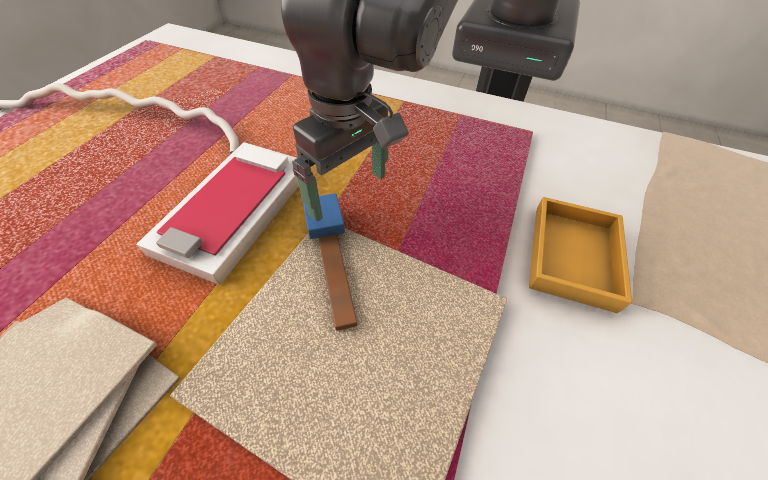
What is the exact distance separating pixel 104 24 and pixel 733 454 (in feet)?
9.701

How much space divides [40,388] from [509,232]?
608 millimetres

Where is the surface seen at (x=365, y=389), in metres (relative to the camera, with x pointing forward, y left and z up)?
(0.399, 0.021, -0.169)

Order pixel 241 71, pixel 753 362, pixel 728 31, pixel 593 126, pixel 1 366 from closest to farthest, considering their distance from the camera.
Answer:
1. pixel 1 366
2. pixel 753 362
3. pixel 593 126
4. pixel 241 71
5. pixel 728 31

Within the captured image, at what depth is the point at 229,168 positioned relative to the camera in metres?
0.579

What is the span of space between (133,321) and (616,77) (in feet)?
8.421

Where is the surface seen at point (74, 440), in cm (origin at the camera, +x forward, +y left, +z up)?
(34.8, 30.5, -19.8)

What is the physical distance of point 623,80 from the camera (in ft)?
6.791

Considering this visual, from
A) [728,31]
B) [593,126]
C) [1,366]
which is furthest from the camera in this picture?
[728,31]

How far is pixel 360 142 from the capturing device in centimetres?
42.5

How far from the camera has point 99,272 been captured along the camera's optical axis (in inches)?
19.28

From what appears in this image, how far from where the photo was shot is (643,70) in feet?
6.556

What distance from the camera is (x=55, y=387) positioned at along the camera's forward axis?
1.214 feet

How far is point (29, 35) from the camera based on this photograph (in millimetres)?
1732

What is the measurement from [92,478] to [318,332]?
0.834ft

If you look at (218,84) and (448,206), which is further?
(218,84)

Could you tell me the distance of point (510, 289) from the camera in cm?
50.3

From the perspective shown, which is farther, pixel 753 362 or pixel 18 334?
pixel 753 362

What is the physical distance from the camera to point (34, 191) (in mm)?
581

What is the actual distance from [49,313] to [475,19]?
93.2 cm

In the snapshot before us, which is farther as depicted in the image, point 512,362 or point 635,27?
point 635,27

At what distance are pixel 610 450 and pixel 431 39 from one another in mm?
455

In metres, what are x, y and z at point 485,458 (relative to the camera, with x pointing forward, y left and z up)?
(0.375, -0.108, -0.232)
